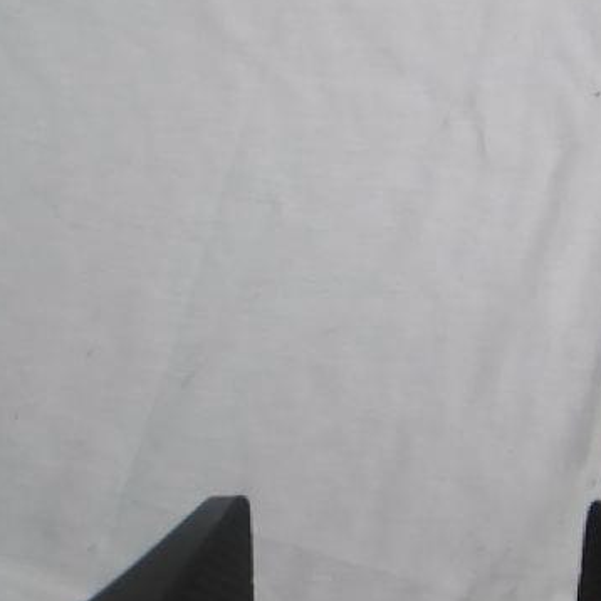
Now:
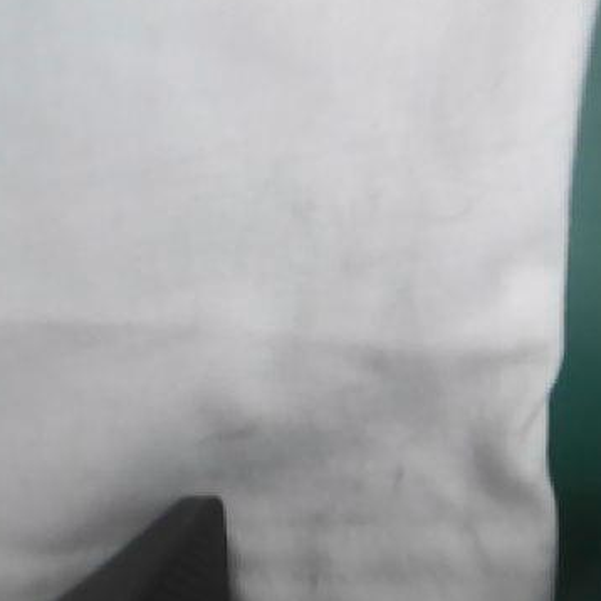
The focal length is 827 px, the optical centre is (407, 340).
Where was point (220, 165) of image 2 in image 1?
[457, 529]
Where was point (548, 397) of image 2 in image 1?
out of view
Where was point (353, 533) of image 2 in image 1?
out of view
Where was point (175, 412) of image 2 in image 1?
out of view
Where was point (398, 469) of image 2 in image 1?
out of view
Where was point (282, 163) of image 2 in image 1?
[479, 533]
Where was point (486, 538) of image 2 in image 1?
out of view
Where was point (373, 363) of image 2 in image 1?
out of view
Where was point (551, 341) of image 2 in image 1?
out of view
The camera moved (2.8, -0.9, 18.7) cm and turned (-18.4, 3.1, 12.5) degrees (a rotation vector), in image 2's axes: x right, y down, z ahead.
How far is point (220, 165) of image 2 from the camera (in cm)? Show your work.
In image 1: (457, 529)
Lens distortion: small
Without the rotation = (457, 529) rotated by (18.4, -3.1, -12.5) degrees = (422, 252)
Disparity in x = 422 - 220 = 202 px
Pixels from centre = 422 - 407 = 15 px
Depth = (focal length × move right - pixels from centre × move ahead) / disparity = (827 × 2.8 - 15 × 18.7) / 202 = (2315.6 - 280.5) / 202 = 2035.1 / 202 = 10.1 cm
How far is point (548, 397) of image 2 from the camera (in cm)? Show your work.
In image 1: out of view, so can't triangulate
Depth by eye ≈ 11.7 cm
